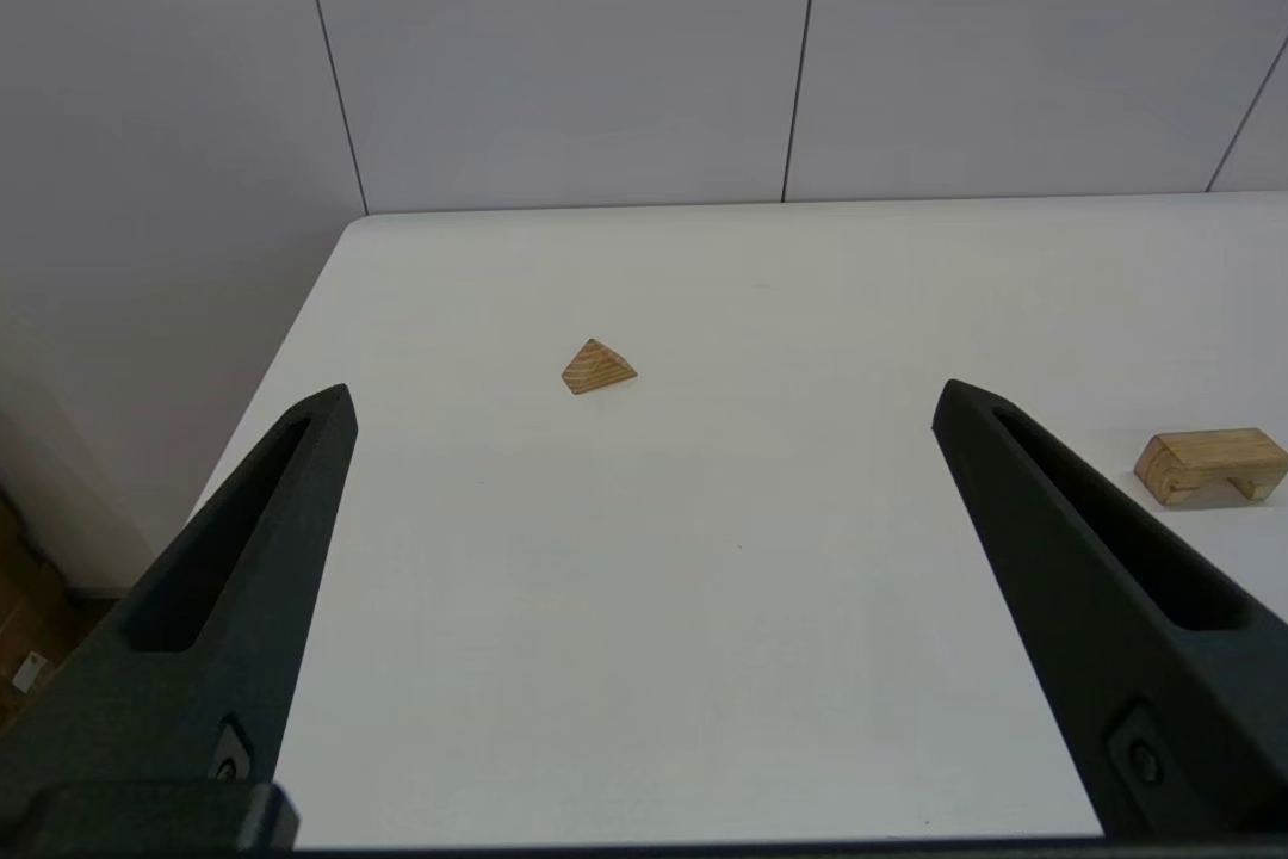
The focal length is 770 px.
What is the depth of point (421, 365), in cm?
54.1
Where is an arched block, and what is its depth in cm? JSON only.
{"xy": [1214, 462], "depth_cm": 40.7}
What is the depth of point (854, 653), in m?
0.37
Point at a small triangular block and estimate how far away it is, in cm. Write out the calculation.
Pixel: (598, 366)
Opposite edges: (575, 394), (616, 353)
Apparent size = sqrt((616 - 575)^2 + (394 - 353)^2) = 58 px
Actual size: about 4.2 cm
Distance from the camera = focal length * actual size / apparent size = 770 * 4.2 / 58 = 55.8 cm
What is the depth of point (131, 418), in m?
0.93
